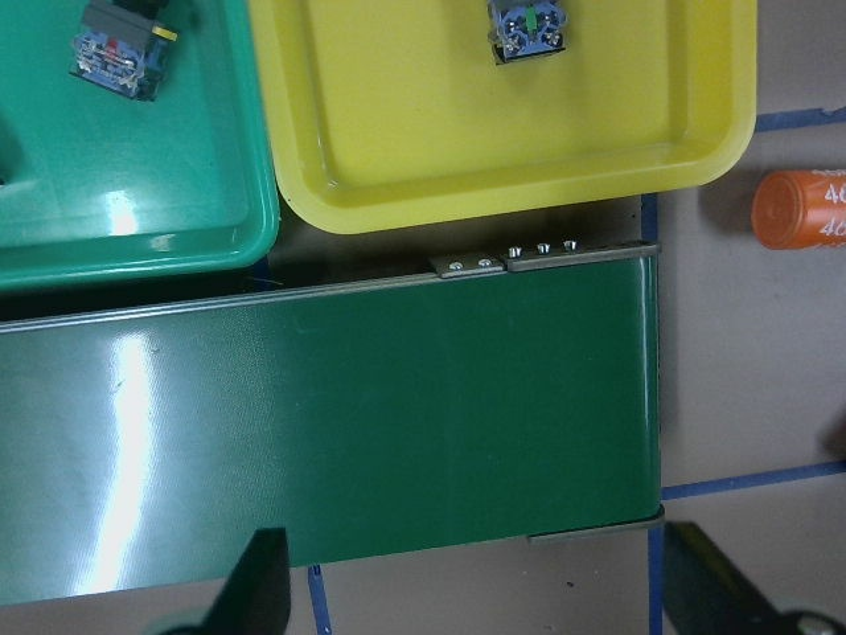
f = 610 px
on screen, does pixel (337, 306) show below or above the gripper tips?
In the picture, pixel (337, 306) is above the gripper tips.

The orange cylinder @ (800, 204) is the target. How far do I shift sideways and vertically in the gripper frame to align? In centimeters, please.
It's 19.2 cm right and 10.0 cm up in the gripper's frame.

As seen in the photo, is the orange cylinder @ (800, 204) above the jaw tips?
Yes.

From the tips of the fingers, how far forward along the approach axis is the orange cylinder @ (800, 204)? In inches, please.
7.4 in more.

